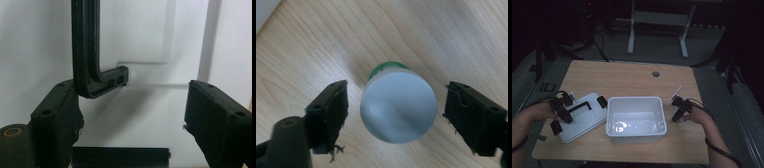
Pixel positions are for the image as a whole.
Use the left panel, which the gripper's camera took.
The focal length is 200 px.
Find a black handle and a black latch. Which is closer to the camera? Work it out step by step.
Black handle: at (88, 38), depth ≈ 7.4 cm
Black latch: at (119, 164), depth ≈ 13.8 cm
Comparison: 7.4 < 13.8
Closer: black handle
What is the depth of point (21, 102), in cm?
13.6
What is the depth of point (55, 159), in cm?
7.2
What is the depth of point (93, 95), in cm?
8.4
